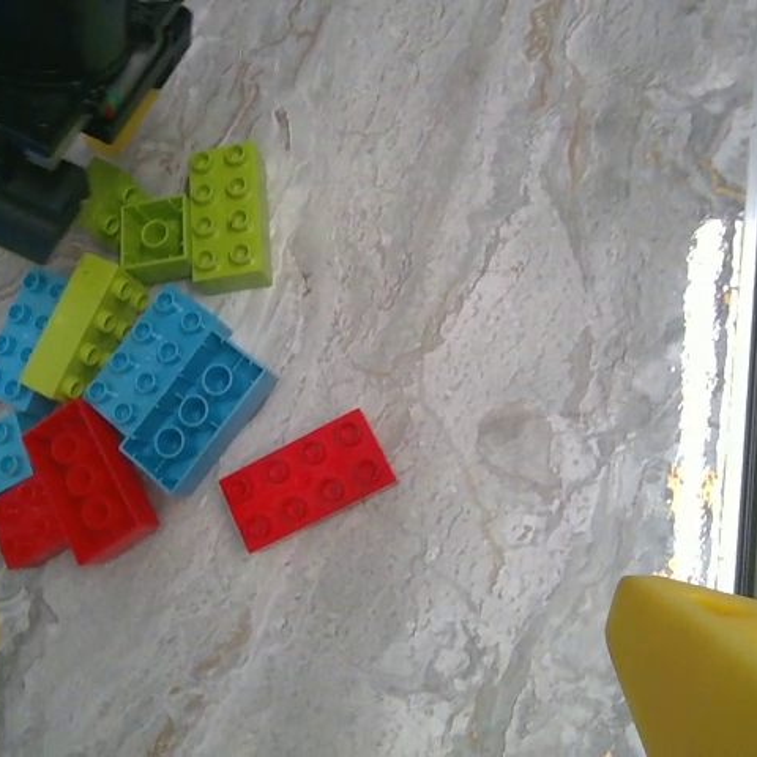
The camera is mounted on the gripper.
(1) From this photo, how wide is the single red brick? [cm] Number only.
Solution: 3.2
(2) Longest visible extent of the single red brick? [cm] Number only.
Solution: 6.4
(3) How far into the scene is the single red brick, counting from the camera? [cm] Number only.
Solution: 24.0
